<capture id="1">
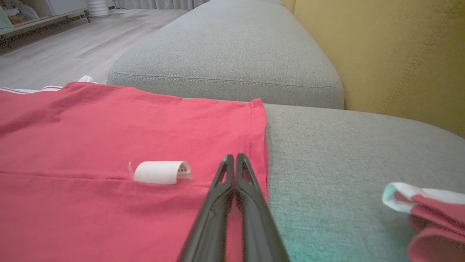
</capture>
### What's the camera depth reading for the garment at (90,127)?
161 mm

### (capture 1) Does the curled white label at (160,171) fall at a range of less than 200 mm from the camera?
yes

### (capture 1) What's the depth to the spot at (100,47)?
1460 mm

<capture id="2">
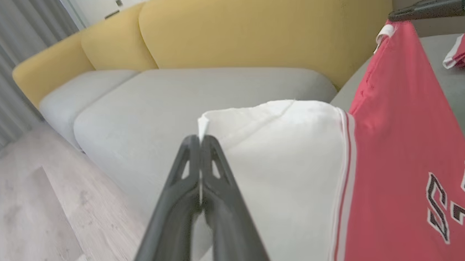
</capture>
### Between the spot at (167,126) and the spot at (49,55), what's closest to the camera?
the spot at (167,126)

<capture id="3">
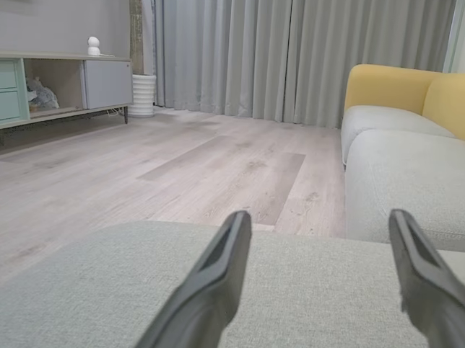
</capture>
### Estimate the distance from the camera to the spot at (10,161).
1955 mm

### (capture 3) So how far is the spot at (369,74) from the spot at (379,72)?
82 mm

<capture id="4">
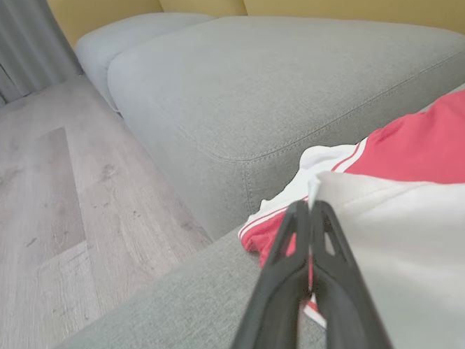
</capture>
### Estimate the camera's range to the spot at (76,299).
843 mm

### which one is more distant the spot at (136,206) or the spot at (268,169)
the spot at (136,206)

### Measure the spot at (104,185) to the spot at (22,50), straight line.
2280 mm

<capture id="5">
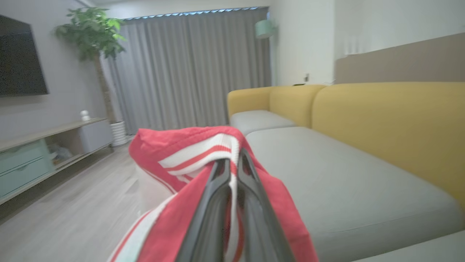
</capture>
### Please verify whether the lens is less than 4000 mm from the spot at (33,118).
yes

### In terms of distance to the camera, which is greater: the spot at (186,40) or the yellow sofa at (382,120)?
the spot at (186,40)

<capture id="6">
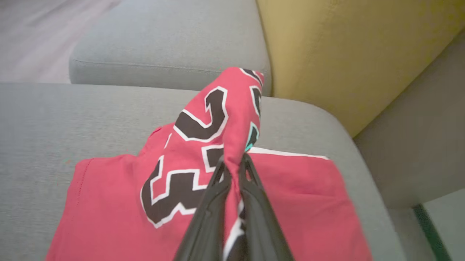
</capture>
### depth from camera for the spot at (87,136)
254 mm

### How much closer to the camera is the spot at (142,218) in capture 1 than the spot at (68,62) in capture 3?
2419 mm

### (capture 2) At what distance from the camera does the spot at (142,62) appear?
1591 mm

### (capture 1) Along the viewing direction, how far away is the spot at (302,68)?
371 mm

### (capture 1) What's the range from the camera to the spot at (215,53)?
390 mm

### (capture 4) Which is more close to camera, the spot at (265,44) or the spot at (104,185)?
the spot at (265,44)

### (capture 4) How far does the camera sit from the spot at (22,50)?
2976 mm

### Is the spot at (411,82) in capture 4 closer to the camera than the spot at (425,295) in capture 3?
no

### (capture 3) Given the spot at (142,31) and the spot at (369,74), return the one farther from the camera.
the spot at (142,31)

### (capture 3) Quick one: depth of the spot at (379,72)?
2589 mm

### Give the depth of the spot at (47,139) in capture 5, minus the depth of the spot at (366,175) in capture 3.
862 mm

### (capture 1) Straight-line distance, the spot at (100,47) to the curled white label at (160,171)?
1911 mm

